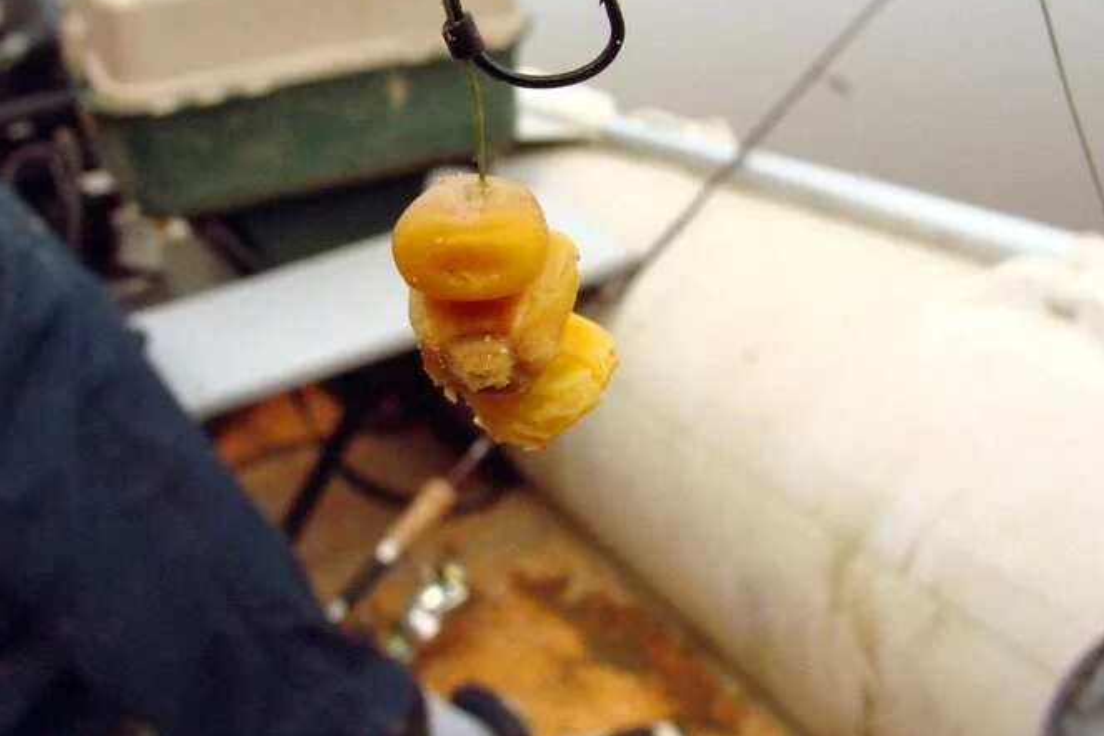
What depth does the camera see the white tackle box lid at x=273, y=10 at? 1.63 m.
How far from the camera would you say the boat seat at x=317, y=317 is? 1.61 m.
Which is further off, the point at x=34, y=412 or the tackle box at x=283, y=55? The tackle box at x=283, y=55.
